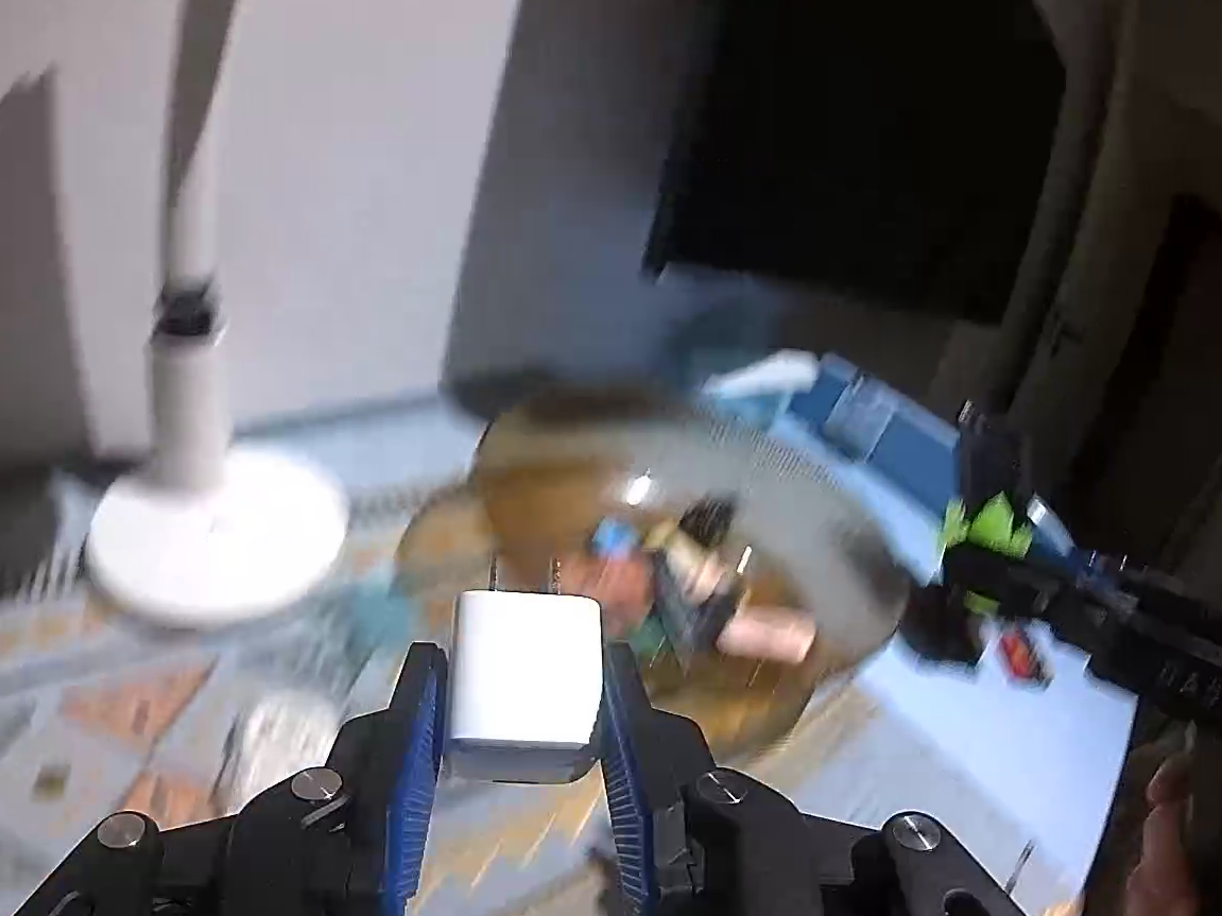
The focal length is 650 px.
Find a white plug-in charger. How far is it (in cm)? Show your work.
Pixel: (525, 684)
Endpoints: (449, 682), (602, 690)
Size in the image = √((602 - 449)² + (690 - 682)²) = 153 px
Actual size ≈ 2.5 cm
Depth = focal length · actual size / size in the image = 650 · 2.5 / 153 = 10.6 cm
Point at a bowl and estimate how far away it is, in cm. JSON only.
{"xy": [545, 477], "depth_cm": 44.0}
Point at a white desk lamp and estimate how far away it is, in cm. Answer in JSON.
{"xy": [214, 529], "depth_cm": 34.4}
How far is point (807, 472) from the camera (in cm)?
44.1
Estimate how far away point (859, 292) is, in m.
0.585
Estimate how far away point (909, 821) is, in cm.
6.4
